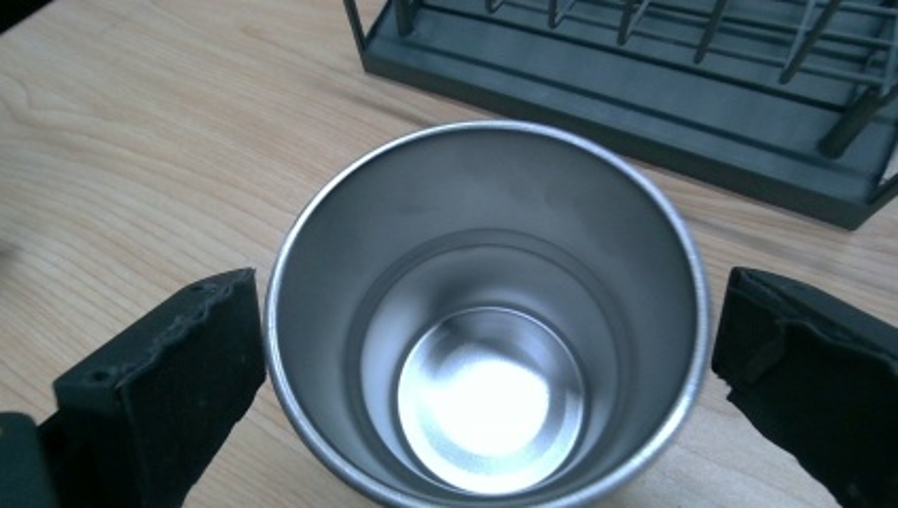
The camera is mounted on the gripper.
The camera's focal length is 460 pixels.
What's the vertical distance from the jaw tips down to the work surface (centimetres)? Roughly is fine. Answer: The tips are 6 cm up.
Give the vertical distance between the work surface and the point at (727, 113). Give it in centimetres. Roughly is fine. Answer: Its height is 2 cm.
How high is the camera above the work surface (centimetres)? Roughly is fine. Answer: The camera is at 16 cm.
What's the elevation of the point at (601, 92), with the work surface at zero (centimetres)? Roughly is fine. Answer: It's 2 cm up.
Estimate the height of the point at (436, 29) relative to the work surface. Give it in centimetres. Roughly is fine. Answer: It's 2 cm up.
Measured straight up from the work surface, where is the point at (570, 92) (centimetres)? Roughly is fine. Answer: It's 2 cm up.
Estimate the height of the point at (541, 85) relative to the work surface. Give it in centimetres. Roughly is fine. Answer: Its height is 2 cm.
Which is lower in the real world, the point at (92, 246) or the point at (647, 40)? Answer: The point at (92, 246) is lower.
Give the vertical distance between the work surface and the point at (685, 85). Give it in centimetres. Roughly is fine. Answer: It's 2 cm up.
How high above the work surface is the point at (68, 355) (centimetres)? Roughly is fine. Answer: It's 0 cm up.
